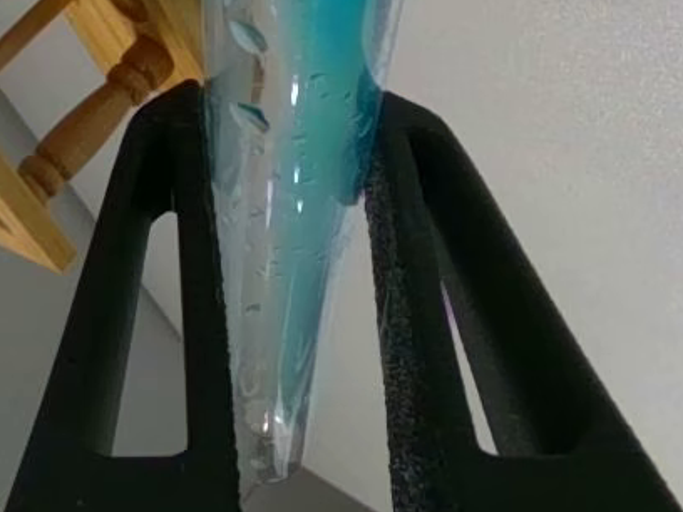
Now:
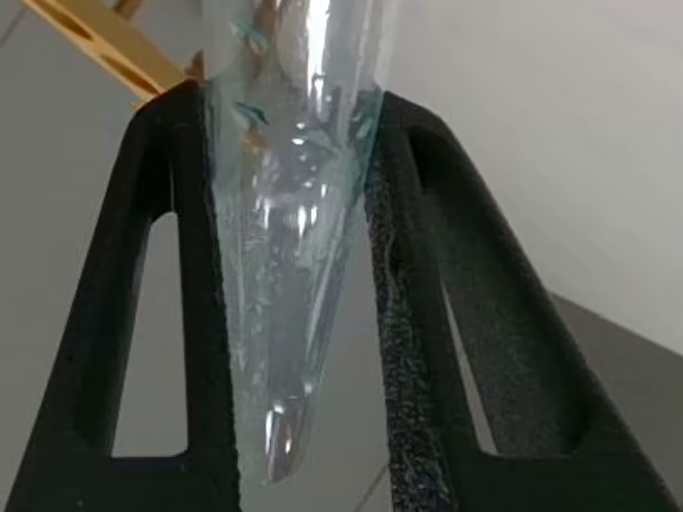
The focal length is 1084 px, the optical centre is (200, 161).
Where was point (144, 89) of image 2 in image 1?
out of view
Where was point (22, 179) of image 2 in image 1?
out of view
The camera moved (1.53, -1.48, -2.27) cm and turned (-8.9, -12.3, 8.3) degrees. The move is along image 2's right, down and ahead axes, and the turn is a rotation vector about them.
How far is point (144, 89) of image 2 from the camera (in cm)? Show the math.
Same point in image 1: out of view, so can't triangulate
Estimated depth ≈ 33.7 cm
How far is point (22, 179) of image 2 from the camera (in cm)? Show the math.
Same point in image 1: out of view, so can't triangulate
Estimated depth ≈ 56.5 cm
